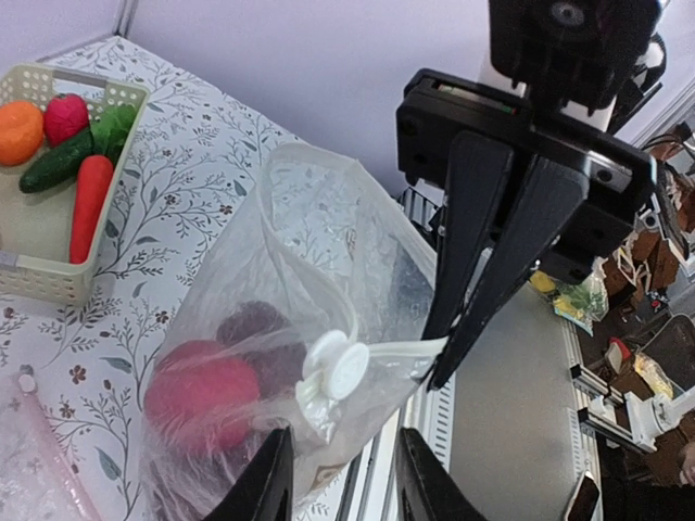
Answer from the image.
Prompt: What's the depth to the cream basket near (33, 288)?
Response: 0.252 m from the camera.

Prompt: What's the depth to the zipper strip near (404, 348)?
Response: 0.098 m from the camera.

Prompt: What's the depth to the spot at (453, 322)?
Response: 0.110 m from the camera.

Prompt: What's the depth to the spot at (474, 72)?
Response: 0.563 m from the camera.

